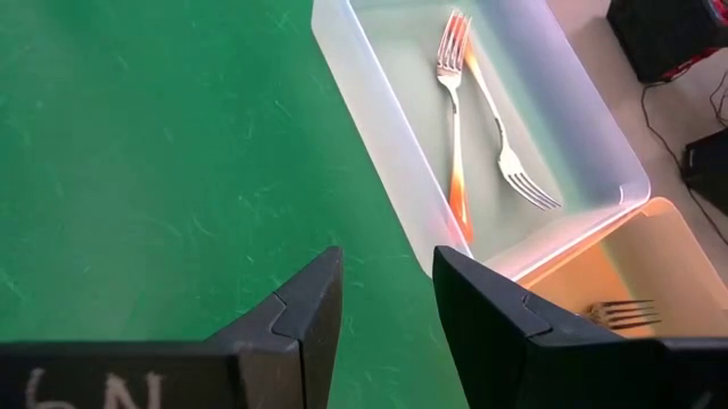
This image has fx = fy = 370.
[request] Relative to my gripper, is the orange-handled fork at 453,43 on the left or the right? Return JSON.
[reply] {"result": "right"}
[request] How far in front of the end effector tip, along its axis, is the orange-handled fork at 453,43? [m] Return JSON.
[reply] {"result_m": 0.278}
[request] I'm the arm. In my wrist camera, how far is the orange-handled fork at 453,43 above or below where I'm pointing? [m] Return JSON. Positive means down.
[reply] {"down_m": -0.075}
